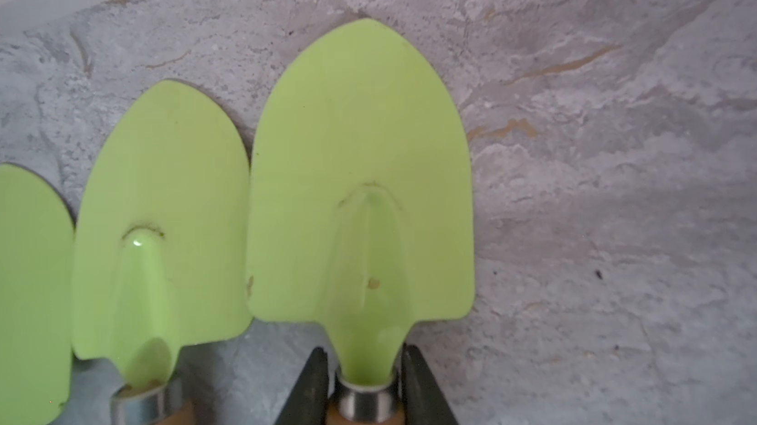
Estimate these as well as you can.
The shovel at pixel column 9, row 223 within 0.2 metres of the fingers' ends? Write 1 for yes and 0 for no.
1

